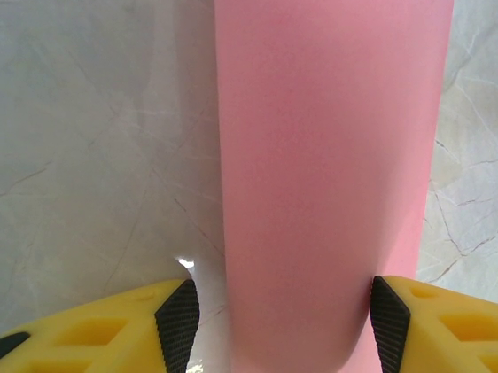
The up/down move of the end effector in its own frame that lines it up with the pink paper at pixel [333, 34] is 0.064 meters up.
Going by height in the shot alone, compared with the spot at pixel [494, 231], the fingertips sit lower.
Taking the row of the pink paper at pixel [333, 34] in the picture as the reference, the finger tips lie below it.
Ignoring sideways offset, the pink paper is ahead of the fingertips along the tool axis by 0.012 meters.
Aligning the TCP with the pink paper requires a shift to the right.
